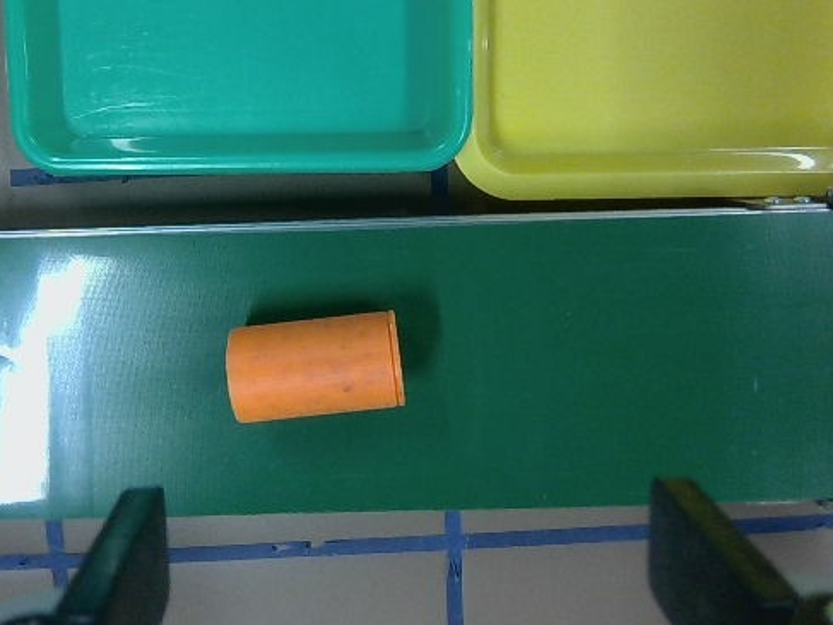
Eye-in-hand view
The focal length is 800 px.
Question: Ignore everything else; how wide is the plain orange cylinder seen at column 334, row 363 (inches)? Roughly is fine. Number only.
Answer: 2

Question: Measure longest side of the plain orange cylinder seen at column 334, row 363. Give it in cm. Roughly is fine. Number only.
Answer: 8

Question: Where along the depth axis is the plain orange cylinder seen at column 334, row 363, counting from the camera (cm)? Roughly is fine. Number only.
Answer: 38

